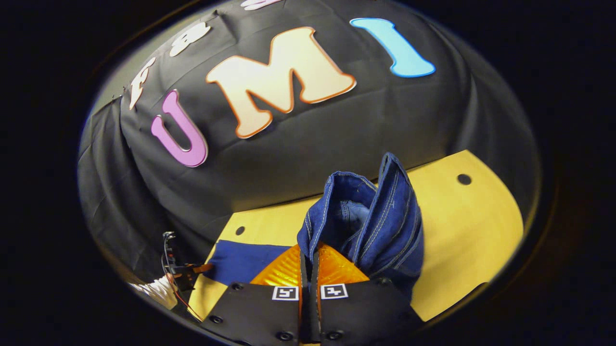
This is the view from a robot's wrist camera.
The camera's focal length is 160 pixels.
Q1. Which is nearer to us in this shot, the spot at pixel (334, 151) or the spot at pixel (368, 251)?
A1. The spot at pixel (368, 251).

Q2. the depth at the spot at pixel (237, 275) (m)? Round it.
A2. Around 0.33m.

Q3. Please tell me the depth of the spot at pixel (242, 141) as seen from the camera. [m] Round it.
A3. Around 0.42m.

